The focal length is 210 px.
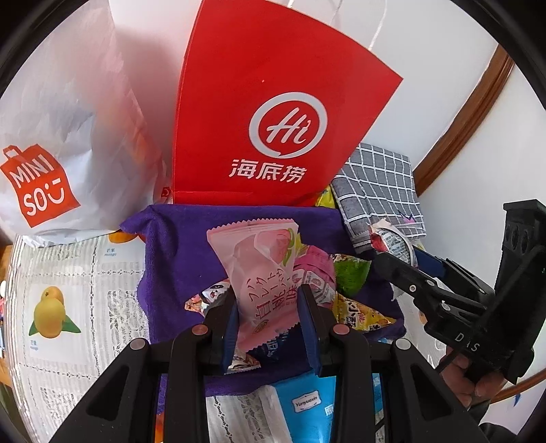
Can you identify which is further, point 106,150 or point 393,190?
point 393,190

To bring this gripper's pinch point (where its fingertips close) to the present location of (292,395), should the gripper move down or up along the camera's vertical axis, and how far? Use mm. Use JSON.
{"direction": "down", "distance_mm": 100}

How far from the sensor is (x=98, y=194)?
0.484ft

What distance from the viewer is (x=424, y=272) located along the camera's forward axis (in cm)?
16.3

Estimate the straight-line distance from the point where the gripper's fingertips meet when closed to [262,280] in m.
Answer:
0.031

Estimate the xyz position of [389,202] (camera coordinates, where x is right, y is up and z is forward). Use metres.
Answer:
(0.259, 0.073, 0.395)

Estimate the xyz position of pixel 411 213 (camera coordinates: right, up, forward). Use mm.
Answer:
(361, 60, 442)

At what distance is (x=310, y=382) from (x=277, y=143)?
0.237 metres

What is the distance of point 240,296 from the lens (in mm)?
98

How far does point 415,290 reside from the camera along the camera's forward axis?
4.54 inches

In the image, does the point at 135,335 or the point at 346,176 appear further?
the point at 346,176

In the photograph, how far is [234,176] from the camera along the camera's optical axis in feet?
0.772

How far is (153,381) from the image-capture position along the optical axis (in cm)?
5.5

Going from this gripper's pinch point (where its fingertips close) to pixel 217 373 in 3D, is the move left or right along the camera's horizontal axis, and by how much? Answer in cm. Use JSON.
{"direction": "left", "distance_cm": 1.9}

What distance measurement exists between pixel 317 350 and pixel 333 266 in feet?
0.471

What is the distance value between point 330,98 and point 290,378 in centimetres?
27.1

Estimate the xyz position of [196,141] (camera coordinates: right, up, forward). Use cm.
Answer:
(-6.9, 9.2, 17.9)

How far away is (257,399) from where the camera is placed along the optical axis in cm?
17.4

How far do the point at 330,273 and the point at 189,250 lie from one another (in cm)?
16.4

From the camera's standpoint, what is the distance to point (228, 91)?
0.464 ft

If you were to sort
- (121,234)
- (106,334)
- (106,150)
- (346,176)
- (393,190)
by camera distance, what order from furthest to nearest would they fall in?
(393,190), (346,176), (121,234), (106,334), (106,150)

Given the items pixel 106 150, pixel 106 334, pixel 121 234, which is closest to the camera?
pixel 106 150

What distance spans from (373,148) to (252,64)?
0.377 meters

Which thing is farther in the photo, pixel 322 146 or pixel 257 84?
pixel 322 146

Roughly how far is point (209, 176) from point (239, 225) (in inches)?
5.45

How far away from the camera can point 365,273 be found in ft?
0.822

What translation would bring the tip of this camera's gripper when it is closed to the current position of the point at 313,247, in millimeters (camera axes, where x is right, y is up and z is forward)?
(46, 24, 79)
